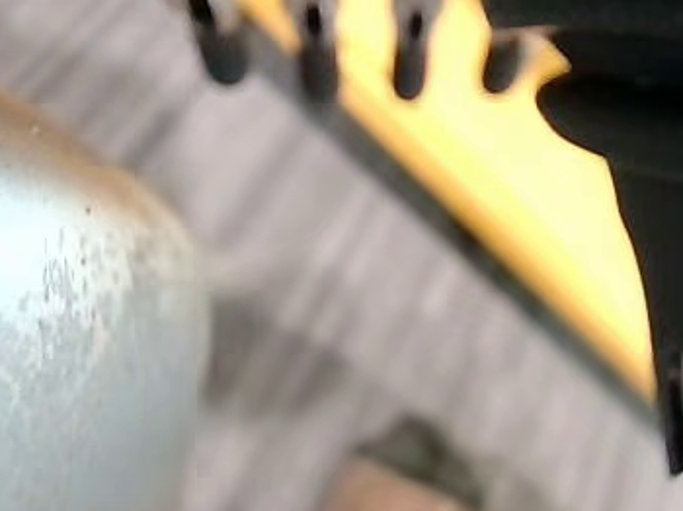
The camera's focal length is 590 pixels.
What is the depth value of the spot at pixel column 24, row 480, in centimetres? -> The depth of the spot at pixel column 24, row 480 is 8.8cm.
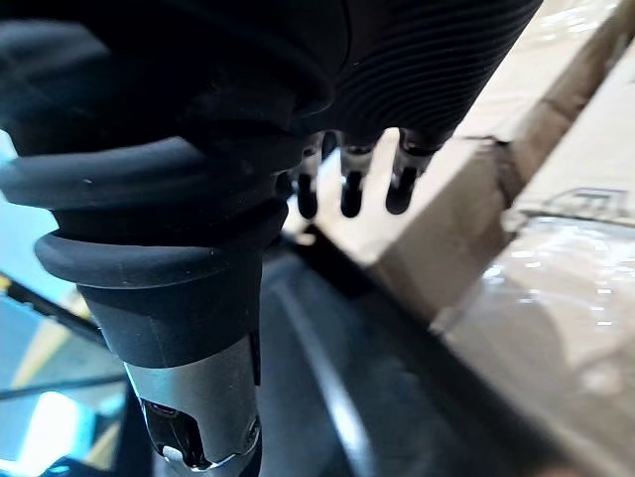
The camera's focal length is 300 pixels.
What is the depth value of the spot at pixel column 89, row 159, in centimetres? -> The depth of the spot at pixel column 89, row 159 is 4.7cm.
